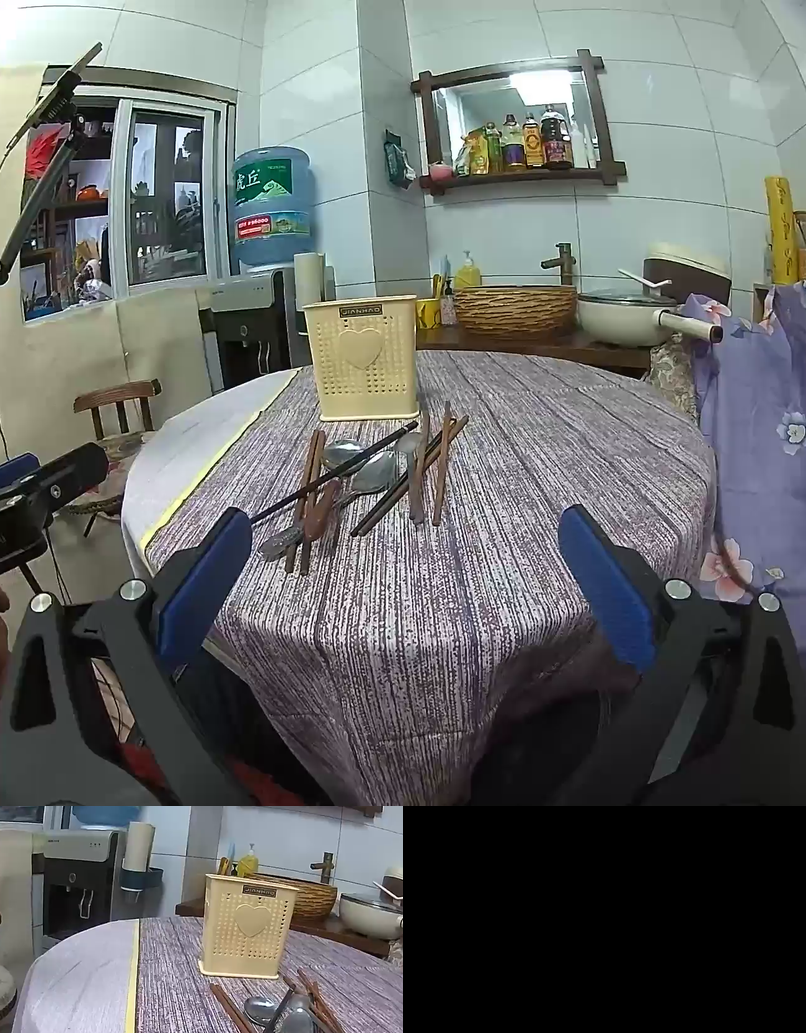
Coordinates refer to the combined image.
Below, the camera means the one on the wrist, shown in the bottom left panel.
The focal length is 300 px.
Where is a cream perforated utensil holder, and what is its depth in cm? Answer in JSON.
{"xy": [247, 926], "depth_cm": 45.4}
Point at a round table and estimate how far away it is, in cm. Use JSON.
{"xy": [375, 1008], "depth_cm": 41.8}
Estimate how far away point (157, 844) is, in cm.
112.4
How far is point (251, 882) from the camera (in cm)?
43.2
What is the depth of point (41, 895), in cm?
102.9
